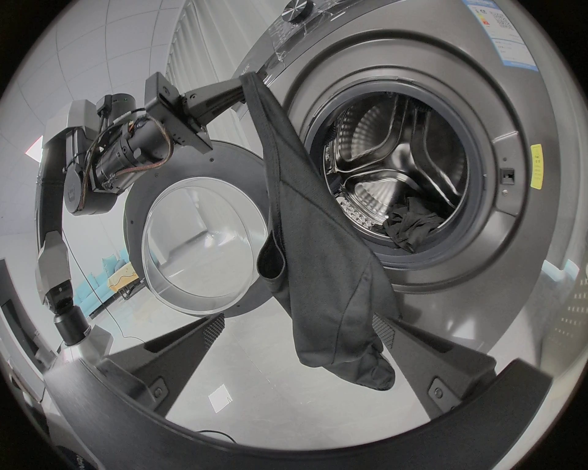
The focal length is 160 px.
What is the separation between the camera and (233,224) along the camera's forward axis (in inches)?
12.12

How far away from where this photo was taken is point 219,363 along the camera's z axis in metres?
0.510

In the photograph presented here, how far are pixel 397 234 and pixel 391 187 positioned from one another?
24.5 cm

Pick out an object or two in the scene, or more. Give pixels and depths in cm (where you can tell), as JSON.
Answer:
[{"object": "drum", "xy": [391, 153], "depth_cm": 40.8}, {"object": "open door", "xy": [202, 245]}]

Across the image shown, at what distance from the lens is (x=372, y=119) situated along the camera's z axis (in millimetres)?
388

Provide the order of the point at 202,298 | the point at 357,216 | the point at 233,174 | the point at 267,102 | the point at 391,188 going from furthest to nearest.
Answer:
the point at 357,216 → the point at 391,188 → the point at 202,298 → the point at 233,174 → the point at 267,102

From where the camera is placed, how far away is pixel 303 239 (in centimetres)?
15.0

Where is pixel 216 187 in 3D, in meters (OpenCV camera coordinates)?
(-0.157, -0.097, 0.295)

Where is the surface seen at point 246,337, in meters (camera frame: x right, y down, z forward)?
(-0.213, 0.456, 0.614)

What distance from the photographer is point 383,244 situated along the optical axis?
0.339 m

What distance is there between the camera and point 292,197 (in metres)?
0.140

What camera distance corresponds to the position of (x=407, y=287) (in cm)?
28.1

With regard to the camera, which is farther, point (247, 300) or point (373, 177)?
point (373, 177)

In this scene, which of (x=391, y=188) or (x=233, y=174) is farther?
(x=391, y=188)

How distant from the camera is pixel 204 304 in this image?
34.6 cm

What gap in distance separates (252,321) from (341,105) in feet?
2.754

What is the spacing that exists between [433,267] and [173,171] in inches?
21.29

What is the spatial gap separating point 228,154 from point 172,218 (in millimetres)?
179
